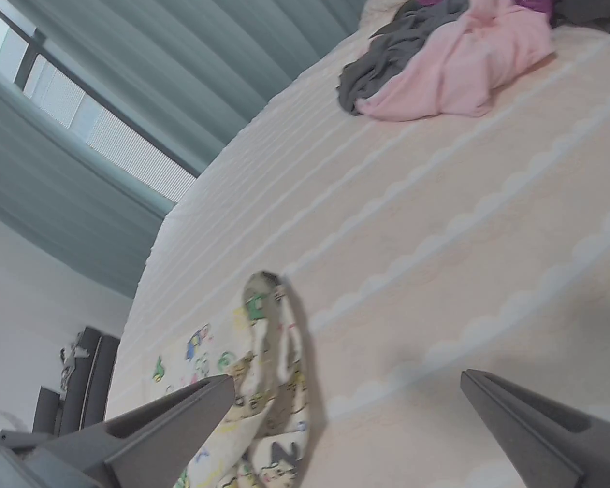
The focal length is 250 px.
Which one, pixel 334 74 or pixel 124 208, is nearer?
pixel 334 74

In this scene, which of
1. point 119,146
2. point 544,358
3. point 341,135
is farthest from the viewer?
point 119,146

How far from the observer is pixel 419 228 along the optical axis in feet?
0.629

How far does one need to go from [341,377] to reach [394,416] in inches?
2.01

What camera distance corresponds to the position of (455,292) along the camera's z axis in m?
0.145

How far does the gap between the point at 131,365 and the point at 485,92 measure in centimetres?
91.4

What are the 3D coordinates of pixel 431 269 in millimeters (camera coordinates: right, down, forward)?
(92, 18, 166)

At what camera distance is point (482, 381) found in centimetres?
6.5

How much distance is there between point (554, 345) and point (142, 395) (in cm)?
64.3

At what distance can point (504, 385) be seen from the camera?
0.187 ft

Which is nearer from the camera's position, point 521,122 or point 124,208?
point 521,122

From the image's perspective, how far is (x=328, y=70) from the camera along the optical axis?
720mm

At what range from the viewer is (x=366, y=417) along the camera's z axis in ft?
0.461

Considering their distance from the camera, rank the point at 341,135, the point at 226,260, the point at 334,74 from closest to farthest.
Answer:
the point at 341,135 → the point at 226,260 → the point at 334,74

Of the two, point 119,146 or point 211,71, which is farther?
point 119,146

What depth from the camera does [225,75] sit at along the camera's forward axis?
49.92 inches

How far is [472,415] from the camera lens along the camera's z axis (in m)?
0.099

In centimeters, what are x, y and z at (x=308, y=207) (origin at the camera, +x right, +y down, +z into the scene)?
(0.4, -4.8, 32.8)

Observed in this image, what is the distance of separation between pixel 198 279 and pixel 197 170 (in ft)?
4.833

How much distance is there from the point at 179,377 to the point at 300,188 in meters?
0.301

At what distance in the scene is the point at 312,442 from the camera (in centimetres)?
15.5

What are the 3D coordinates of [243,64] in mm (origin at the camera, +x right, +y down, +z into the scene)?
(-373, -1007, 1240)

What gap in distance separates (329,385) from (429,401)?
0.258 ft
